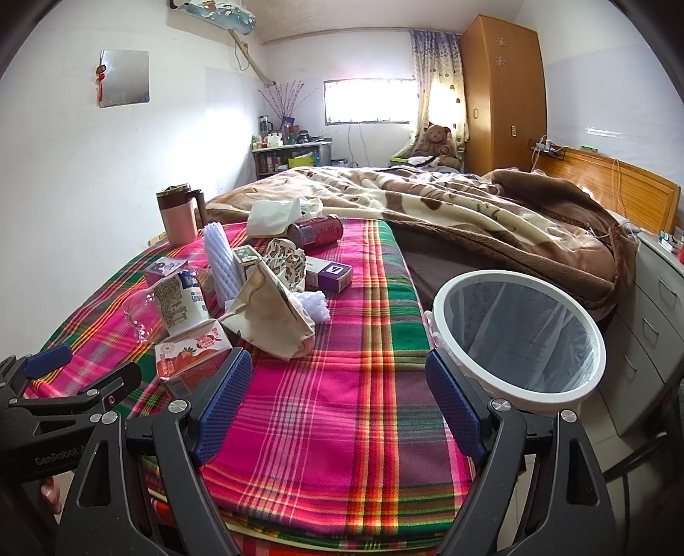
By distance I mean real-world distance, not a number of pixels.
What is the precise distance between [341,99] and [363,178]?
1733 millimetres

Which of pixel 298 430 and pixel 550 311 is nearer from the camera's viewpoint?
pixel 298 430

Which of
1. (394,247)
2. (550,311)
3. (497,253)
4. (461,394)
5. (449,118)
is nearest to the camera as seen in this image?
(461,394)

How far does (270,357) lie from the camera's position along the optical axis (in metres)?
0.23

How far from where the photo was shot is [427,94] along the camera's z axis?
1967mm

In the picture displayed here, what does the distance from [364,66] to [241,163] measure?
163.6 centimetres

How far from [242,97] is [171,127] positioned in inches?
40.15

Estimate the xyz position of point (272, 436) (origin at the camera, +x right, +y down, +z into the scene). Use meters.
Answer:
(-0.046, 0.110, 0.165)

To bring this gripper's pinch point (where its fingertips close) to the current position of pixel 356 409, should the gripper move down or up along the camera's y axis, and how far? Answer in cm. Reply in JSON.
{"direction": "down", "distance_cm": 5.9}

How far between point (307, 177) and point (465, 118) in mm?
1839

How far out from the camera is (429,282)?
595 millimetres

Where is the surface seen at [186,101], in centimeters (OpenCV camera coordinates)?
(-105.5, -130.1, 130.9)

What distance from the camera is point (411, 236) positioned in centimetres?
58.5

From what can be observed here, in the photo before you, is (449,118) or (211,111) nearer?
(211,111)

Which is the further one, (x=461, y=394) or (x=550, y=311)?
(x=550, y=311)

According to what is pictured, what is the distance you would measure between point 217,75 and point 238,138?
2.208ft

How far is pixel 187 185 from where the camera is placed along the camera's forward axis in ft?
1.63

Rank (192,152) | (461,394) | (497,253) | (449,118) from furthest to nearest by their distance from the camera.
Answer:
(449,118) → (192,152) → (497,253) → (461,394)

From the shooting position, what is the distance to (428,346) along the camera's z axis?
23.9 centimetres

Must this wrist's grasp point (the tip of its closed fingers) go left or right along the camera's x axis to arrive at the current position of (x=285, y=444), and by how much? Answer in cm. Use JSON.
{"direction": "left", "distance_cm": 3.6}

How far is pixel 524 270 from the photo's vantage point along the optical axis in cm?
51.7

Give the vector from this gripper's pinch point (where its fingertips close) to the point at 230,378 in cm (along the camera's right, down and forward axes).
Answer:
(-4.2, 0.0, -3.7)

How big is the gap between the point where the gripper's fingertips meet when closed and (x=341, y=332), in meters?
0.14

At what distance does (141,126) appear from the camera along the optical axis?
1.02 meters

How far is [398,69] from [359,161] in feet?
3.76

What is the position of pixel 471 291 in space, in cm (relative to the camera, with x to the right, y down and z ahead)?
(19.8, 0.9, 34.8)

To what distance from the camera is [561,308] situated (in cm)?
27.8
